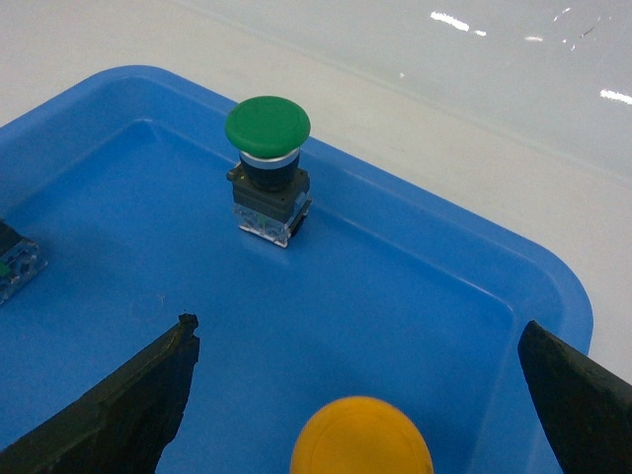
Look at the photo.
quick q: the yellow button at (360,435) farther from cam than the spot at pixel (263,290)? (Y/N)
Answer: N
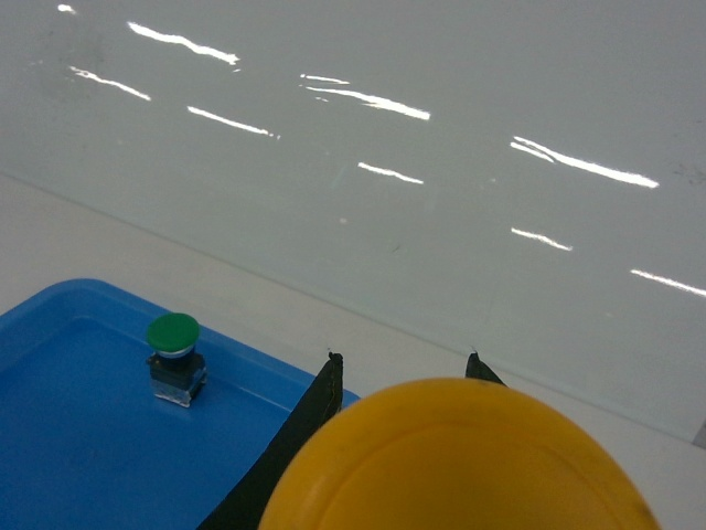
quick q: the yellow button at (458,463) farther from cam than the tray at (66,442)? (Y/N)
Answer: N
